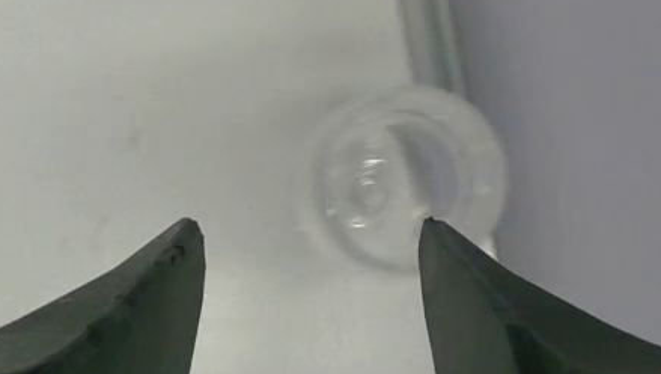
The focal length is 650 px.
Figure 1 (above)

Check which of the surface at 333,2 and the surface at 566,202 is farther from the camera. The surface at 333,2
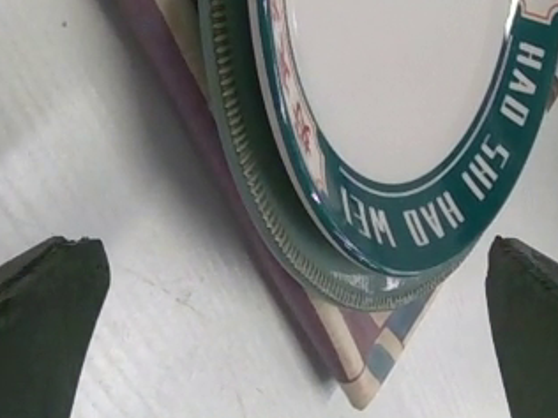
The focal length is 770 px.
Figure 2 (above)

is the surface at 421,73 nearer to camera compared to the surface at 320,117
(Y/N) N
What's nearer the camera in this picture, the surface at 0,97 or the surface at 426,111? The surface at 0,97
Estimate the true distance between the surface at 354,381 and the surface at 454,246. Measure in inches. 2 inches
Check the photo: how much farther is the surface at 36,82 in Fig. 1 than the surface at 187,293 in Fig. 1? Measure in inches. 9 inches
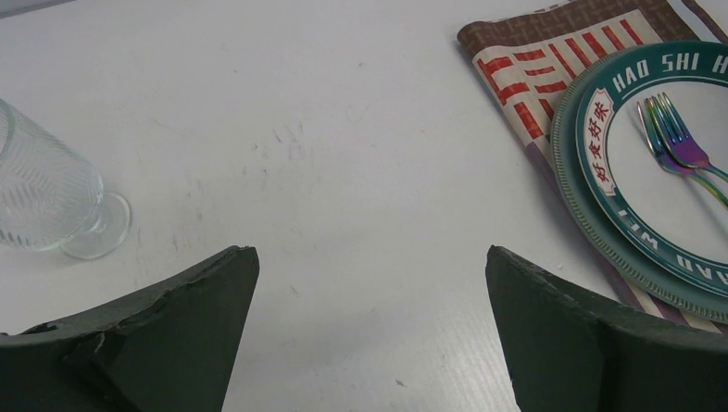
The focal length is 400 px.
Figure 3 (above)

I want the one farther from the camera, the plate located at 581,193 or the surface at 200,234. The surface at 200,234
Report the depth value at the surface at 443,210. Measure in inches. 11 inches
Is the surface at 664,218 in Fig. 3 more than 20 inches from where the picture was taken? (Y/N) N
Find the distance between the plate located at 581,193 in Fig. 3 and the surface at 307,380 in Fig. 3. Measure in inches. 8 inches
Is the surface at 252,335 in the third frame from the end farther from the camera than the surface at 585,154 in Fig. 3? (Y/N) Y
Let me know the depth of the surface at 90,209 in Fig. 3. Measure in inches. 10 inches
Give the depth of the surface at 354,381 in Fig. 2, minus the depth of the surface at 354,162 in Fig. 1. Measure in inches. -4 inches
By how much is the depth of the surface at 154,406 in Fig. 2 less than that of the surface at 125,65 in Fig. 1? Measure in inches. 6 inches
